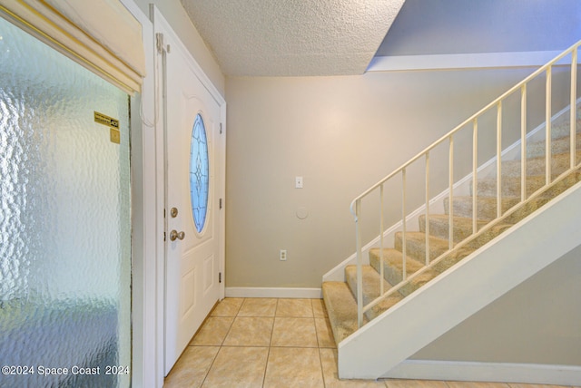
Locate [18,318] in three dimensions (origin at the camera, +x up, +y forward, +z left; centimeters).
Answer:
(-39, 70, 84)

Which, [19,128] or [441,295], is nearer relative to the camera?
[19,128]

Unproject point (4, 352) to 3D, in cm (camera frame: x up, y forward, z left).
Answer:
(-47, 66, 84)

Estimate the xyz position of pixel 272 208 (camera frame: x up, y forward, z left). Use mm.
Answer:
(-156, 2350, 185)

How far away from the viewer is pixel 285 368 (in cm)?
142

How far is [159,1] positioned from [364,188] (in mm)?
2069

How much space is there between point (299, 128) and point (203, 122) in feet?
3.08

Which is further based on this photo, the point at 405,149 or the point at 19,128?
the point at 405,149

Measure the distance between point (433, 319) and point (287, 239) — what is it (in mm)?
1392

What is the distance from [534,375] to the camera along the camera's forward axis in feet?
4.46

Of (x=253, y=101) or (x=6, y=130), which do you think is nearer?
(x=6, y=130)

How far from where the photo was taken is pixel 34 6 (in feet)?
2.05

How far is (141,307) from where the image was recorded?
43.3 inches

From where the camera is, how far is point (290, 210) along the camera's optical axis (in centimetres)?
234

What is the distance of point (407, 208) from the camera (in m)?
2.31

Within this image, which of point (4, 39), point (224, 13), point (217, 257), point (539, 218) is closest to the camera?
point (4, 39)

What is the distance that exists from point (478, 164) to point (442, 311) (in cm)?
178

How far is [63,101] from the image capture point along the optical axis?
2.72 feet

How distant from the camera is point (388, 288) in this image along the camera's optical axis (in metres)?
1.66

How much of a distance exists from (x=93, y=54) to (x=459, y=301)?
2012mm

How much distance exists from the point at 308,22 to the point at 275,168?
1.24m

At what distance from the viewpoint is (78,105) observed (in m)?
0.88

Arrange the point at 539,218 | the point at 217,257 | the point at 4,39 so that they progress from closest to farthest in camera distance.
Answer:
the point at 4,39 → the point at 539,218 → the point at 217,257
